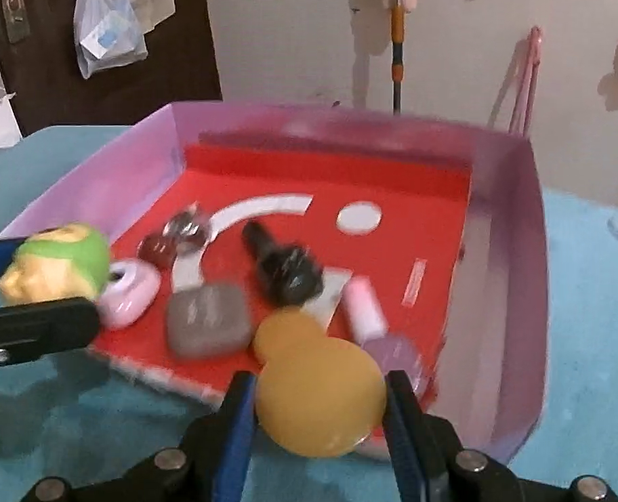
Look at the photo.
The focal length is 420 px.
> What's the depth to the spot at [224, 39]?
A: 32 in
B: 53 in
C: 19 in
B
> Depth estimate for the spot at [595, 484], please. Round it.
2 in
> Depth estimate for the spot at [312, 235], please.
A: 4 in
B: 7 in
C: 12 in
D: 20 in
C
